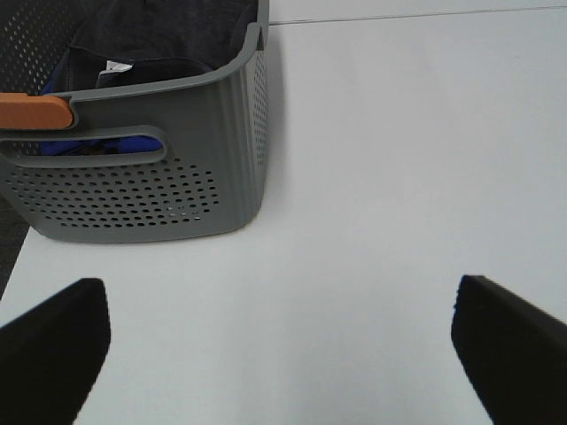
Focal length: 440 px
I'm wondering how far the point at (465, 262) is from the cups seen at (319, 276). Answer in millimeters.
No cups in view, so I can't say.
what is distance of the small white tag to the camera
Answer in millimeters.
Roughly 430 millimetres.
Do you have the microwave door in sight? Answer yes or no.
no
